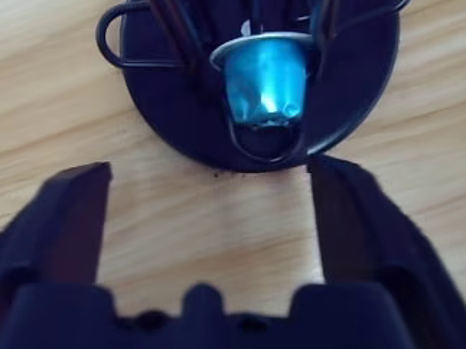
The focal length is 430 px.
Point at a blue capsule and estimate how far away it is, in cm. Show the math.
Location: (266, 81)
Edge pixels: (261, 33), (261, 127)
Apparent size = 127 - 33 = 94 px
Real size: about 3.0 cm
Depth = focal length * real size / apparent size = 430 * 3.0 / 94 = 13.7 cm
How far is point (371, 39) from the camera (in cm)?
16.4
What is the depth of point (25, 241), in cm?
8.0
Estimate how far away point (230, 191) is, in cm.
17.6
